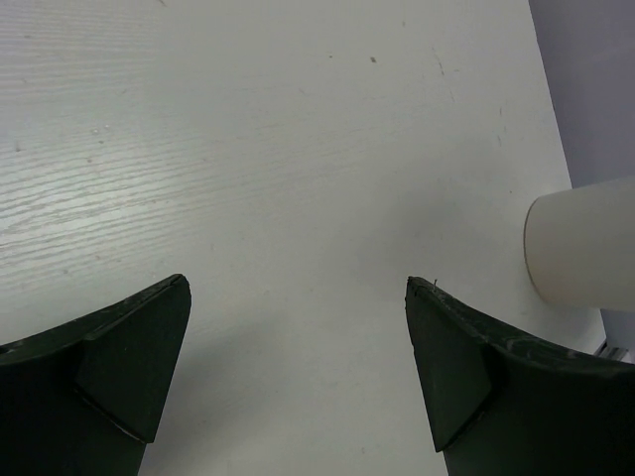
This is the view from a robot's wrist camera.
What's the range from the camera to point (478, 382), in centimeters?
8.5

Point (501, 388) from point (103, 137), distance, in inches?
10.0

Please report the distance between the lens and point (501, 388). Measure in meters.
0.075

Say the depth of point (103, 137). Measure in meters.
0.242

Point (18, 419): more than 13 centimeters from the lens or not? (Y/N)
N

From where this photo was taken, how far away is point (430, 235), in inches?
16.3

